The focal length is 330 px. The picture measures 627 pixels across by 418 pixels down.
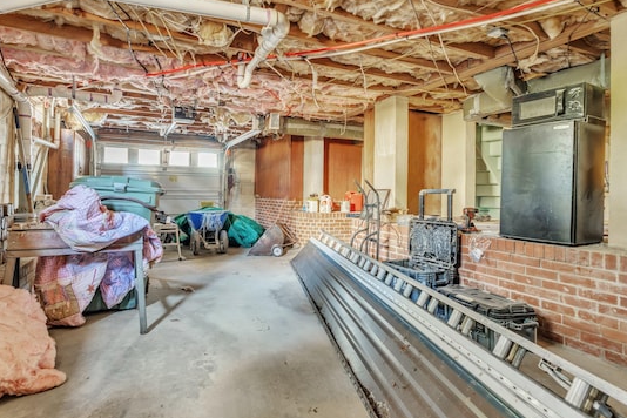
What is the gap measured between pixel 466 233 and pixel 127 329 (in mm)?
3208

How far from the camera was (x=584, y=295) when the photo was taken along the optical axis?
245cm

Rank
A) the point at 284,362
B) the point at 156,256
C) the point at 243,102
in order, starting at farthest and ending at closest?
1. the point at 243,102
2. the point at 156,256
3. the point at 284,362

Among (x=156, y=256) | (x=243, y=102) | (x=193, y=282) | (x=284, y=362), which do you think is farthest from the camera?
(x=243, y=102)

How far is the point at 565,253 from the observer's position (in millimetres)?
2547

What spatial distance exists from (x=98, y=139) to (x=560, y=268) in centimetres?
919

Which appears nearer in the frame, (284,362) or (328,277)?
(284,362)

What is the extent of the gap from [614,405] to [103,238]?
3439mm

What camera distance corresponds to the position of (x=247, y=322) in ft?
9.53

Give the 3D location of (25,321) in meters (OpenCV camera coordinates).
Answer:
(-1.85, 0.72, 2.02)

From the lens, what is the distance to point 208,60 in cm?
331

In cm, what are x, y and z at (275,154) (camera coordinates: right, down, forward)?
(-92, -130, 764)

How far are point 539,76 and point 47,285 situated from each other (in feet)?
17.2

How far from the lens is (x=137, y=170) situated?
825 cm

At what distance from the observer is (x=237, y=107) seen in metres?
5.33

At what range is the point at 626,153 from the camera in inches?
97.3

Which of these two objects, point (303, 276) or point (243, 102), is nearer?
point (303, 276)

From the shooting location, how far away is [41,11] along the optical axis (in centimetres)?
232

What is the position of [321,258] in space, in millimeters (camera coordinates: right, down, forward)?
(82, 609, 4053)

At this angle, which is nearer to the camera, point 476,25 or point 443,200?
point 476,25

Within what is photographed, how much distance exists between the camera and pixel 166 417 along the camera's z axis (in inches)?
66.0

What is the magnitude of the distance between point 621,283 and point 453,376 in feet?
5.48

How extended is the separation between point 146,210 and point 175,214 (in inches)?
235
